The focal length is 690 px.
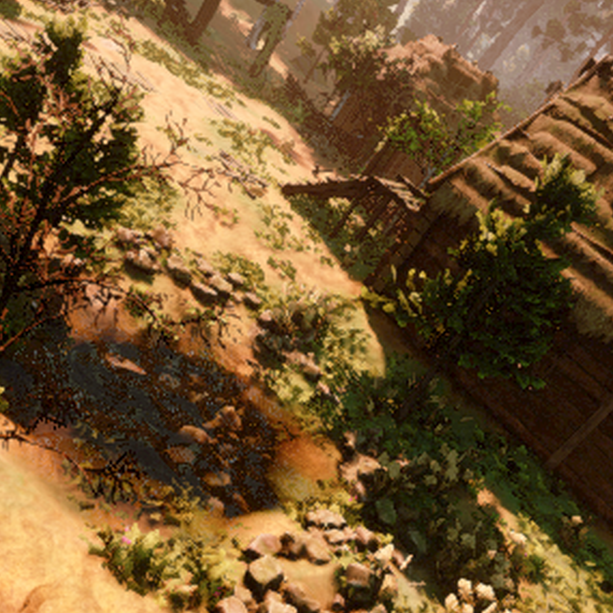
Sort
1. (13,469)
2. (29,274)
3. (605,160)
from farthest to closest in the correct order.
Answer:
(605,160)
(29,274)
(13,469)

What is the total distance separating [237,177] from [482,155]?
6.80 m

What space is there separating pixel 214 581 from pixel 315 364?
21.1ft

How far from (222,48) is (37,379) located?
1124 inches

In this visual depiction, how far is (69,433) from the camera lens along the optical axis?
1040cm

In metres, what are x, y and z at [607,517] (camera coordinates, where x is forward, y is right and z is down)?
(14.80, 6.39, 4.47)

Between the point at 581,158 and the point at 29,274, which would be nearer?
the point at 29,274

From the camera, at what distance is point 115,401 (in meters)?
12.0

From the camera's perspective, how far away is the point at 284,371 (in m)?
14.7

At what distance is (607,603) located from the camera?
12.5 m

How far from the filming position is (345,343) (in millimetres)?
16111

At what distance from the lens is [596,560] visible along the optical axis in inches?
531

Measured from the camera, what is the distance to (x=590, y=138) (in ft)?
54.9

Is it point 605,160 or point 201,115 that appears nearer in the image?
point 605,160

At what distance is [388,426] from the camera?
14323 mm

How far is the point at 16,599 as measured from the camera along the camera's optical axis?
290 inches

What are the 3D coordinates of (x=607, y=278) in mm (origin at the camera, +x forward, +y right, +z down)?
(14713, 6387, -602)

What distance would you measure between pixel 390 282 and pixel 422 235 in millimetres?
2638

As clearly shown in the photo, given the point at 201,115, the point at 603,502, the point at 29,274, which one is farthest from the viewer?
the point at 201,115

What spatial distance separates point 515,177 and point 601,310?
370cm

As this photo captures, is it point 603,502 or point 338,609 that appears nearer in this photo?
point 338,609

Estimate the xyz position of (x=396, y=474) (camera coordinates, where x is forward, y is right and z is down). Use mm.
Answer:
(12377, 1604, 2991)

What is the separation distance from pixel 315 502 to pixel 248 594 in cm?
305
